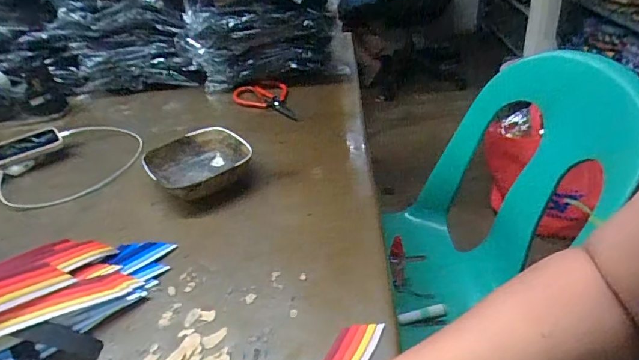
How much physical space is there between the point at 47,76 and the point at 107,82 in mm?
133

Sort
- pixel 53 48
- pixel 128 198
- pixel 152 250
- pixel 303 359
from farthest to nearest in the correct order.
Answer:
pixel 53 48 → pixel 128 198 → pixel 152 250 → pixel 303 359

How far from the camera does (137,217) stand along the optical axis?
546 mm

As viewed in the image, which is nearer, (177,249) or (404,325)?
(177,249)

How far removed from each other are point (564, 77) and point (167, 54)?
0.697 meters

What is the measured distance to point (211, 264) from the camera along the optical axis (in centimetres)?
44.6

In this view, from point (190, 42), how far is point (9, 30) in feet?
1.268

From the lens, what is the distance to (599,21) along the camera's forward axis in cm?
157.0

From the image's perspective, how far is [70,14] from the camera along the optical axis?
2.543 feet

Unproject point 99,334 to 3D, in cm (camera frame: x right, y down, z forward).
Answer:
(-19.8, 13.9, 37.5)

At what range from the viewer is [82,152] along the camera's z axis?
0.689 metres

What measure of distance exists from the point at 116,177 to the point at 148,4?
0.363 metres

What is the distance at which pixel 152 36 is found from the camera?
0.814 m

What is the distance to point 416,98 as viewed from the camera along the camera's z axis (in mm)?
2271

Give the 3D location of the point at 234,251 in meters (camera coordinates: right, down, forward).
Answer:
(-0.094, 0.079, 0.466)

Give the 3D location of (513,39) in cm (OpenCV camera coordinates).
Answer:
(104.5, -75.6, 237.6)

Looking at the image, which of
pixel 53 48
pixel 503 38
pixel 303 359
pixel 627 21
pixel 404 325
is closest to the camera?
pixel 303 359

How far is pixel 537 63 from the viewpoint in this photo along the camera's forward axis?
0.693m

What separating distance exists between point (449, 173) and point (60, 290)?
2.351 ft

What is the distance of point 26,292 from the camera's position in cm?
36.6

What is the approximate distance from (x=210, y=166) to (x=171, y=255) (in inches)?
6.75

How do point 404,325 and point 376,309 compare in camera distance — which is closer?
point 376,309

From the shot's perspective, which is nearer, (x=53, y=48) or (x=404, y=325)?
(x=404, y=325)
